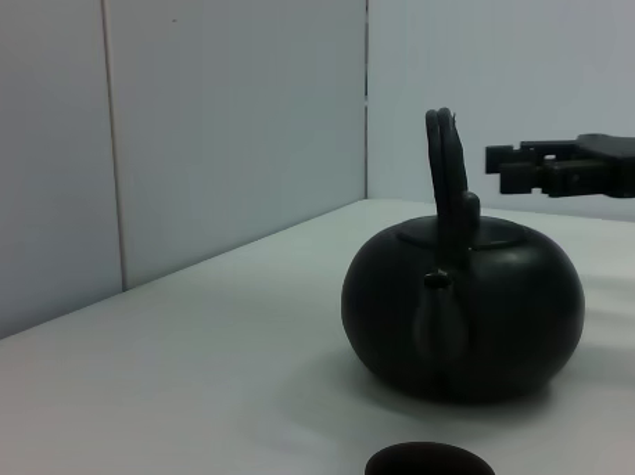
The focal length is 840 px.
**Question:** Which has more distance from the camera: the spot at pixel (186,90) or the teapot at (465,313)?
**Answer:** The spot at pixel (186,90).

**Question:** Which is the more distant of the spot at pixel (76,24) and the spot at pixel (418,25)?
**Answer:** The spot at pixel (418,25).

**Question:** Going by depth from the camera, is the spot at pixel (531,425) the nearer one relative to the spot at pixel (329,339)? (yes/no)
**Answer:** Yes.

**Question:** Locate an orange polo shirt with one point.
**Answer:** No orange polo shirt visible.

